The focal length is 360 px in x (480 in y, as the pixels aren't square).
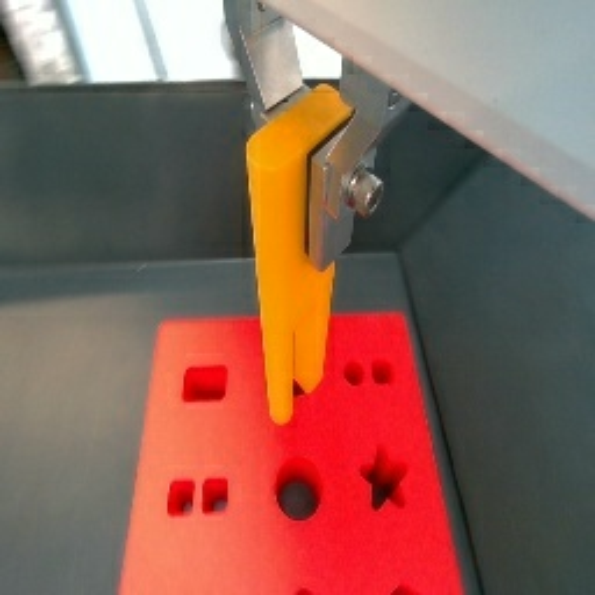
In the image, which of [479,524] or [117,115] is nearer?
[479,524]

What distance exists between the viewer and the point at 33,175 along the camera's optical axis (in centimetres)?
36.8

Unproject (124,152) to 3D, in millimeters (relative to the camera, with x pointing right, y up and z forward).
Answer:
(-168, 110, 364)

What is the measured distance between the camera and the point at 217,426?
0.953 feet

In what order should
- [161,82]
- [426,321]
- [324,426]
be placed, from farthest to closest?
[426,321]
[161,82]
[324,426]

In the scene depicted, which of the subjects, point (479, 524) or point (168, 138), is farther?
point (168, 138)

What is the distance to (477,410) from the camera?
1.064ft

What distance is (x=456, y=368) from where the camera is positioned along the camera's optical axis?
0.351 m

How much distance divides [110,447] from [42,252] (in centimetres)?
20.4

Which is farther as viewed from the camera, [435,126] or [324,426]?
[435,126]

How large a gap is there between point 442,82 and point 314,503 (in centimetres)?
27.9

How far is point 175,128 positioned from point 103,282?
16.2cm

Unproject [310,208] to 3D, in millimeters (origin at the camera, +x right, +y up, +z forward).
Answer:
(7, 23, 126)

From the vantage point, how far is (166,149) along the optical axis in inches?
14.44

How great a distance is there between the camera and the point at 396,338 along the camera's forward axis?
1.095 ft

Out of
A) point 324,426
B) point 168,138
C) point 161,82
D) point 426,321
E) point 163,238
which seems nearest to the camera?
point 324,426

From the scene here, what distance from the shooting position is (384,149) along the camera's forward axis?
383 mm

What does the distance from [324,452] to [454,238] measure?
0.234m

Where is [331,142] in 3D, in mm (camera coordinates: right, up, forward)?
(13, 36, 113)

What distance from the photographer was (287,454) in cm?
28.2

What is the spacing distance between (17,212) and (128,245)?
11.5 centimetres

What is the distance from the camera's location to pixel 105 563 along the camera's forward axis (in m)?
0.288

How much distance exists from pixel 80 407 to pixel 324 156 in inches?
13.19
